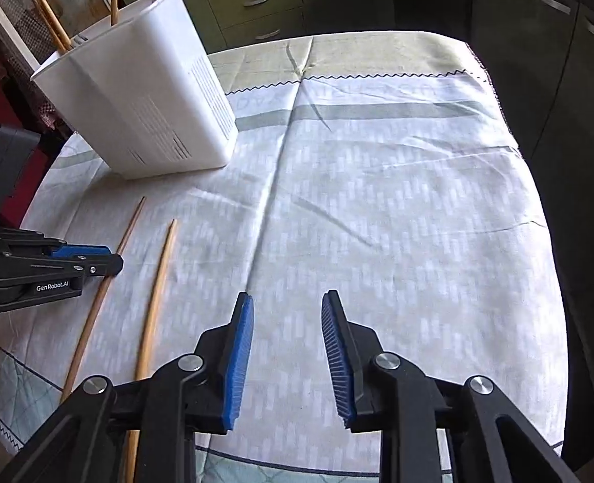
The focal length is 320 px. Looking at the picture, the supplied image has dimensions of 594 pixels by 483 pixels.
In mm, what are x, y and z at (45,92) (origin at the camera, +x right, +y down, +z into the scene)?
(-211, -124, 180)

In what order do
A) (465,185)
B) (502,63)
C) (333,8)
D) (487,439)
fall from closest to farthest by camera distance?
(487,439), (465,185), (502,63), (333,8)

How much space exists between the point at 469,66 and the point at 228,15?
5.074ft

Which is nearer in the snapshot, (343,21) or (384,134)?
(384,134)

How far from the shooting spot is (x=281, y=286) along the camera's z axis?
0.207 meters

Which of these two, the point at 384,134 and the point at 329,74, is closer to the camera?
the point at 384,134

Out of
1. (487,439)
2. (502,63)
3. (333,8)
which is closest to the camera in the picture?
(487,439)

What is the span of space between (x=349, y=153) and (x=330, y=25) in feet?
5.552

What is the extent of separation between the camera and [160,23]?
15.1 centimetres

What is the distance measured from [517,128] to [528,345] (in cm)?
88.6

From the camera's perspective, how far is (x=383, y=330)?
18.0cm

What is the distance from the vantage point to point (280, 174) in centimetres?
25.3

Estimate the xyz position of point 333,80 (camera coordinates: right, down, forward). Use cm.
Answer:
(4.0, -16.8, 30.1)

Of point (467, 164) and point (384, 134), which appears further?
point (384, 134)

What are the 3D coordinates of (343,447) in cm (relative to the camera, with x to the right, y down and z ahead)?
(2.8, 11.8, 15.1)

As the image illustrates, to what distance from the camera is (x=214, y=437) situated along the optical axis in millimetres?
166

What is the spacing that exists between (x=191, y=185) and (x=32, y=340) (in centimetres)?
24.1

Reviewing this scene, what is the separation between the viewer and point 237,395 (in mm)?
78

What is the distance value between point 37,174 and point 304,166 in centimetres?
126.9

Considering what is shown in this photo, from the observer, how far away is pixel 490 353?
15.6 cm

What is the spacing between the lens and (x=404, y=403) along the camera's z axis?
0.063 metres

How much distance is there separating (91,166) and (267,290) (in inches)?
12.12

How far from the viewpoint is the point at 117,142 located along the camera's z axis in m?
0.244
